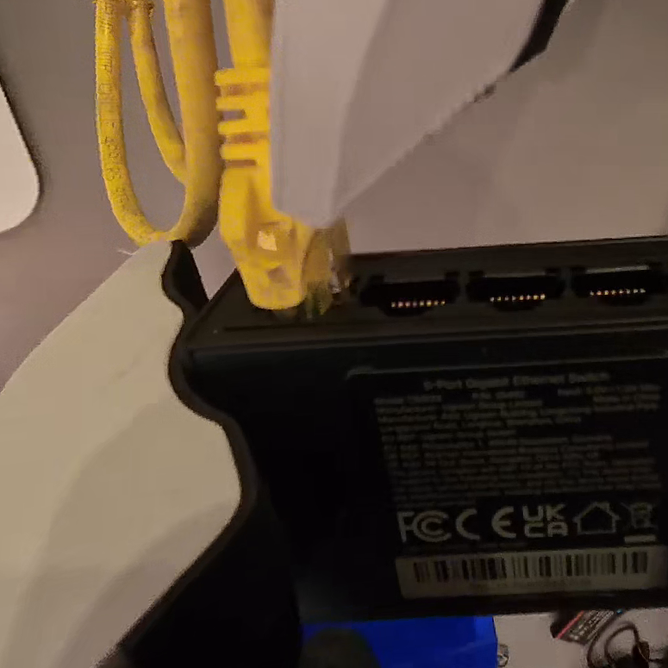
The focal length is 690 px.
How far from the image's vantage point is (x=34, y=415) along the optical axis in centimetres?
9.6

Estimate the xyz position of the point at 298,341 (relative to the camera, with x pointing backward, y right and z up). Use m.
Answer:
(-0.089, -0.003, 0.000)

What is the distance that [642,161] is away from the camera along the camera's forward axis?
0.380 m

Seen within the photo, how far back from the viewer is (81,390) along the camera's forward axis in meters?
0.098

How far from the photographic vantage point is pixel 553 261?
0.301ft

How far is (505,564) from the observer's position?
0.099m

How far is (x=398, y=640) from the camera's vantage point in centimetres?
53.0

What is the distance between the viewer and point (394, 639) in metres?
0.530

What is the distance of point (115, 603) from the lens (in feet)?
0.238

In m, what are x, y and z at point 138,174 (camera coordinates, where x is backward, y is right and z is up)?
(-0.393, -0.091, 0.085)

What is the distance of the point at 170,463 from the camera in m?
0.085
